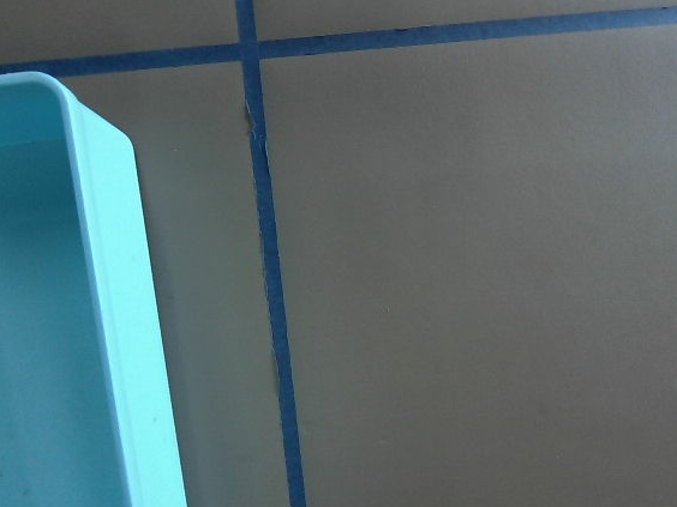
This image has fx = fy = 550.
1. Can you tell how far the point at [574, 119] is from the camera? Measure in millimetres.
about 336 millimeters
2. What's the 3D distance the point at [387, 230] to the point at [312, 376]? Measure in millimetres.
about 102 millimeters
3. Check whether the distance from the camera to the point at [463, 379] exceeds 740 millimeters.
no
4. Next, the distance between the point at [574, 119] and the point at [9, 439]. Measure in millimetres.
about 395 millimeters
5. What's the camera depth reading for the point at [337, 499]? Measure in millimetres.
about 352 millimeters
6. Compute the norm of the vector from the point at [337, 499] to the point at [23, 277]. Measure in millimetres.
about 236 millimeters
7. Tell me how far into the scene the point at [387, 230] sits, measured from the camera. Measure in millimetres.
about 338 millimeters
